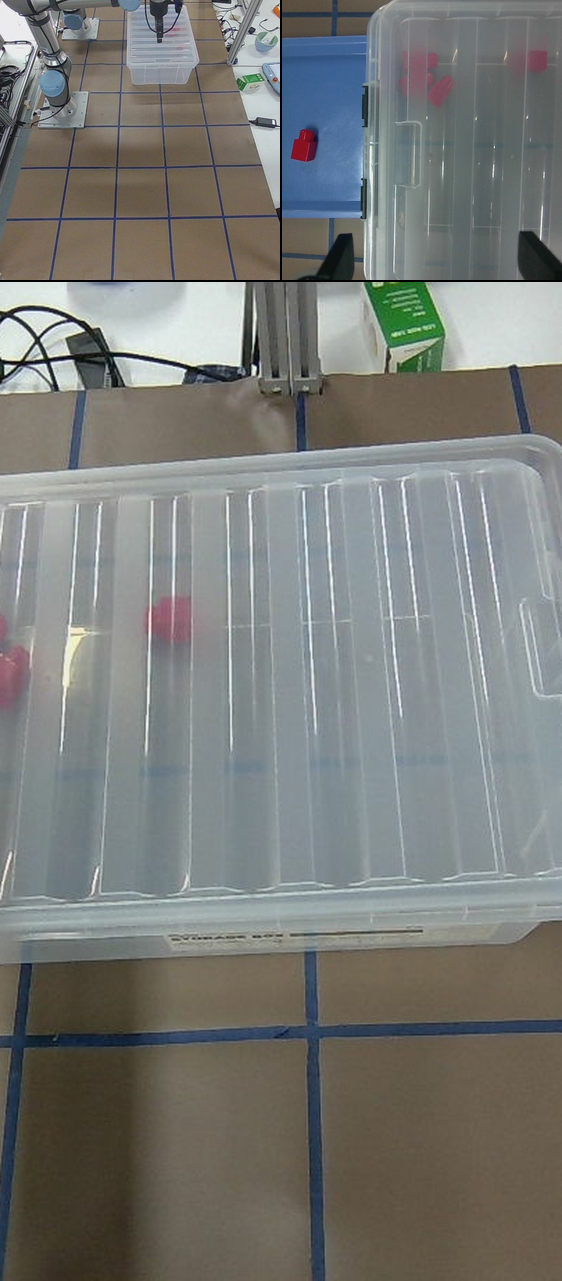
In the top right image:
How far should I advance the hand so its fingertips are level with the red block at pixel (304, 146), in centimetres? 33.4
Operator check: the red block at pixel (304, 146) left or right of TCP? left
Robot, how far up or down in your own frame do you need to shift to line up with the red block at pixel (304, 146), in centimetres? Count down as positive. -1.3
